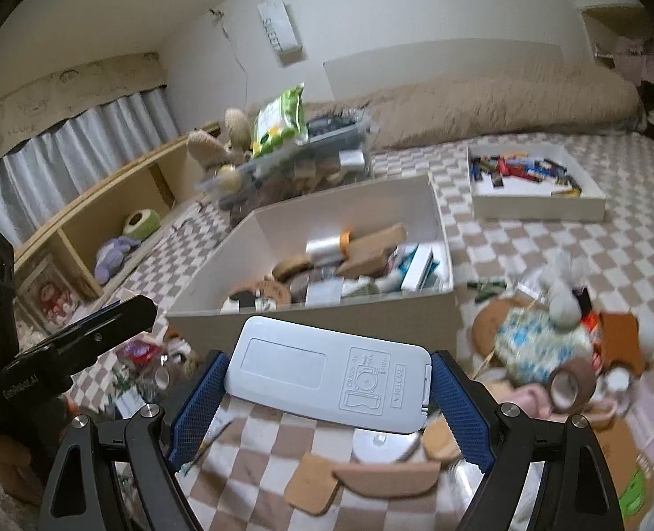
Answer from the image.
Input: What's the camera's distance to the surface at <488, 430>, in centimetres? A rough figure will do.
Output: around 6 cm
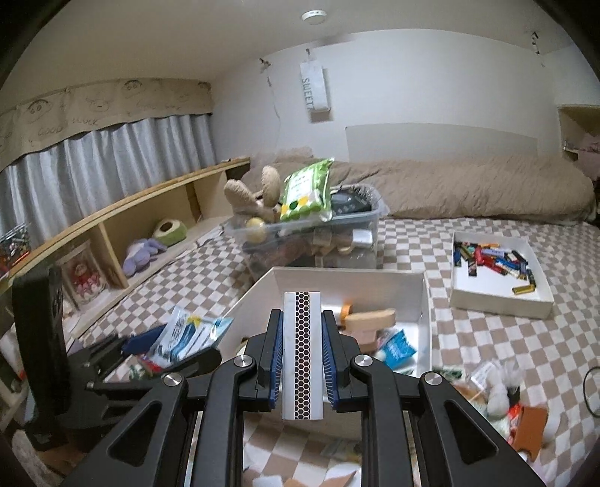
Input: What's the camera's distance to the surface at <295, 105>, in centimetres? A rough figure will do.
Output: around 110 cm
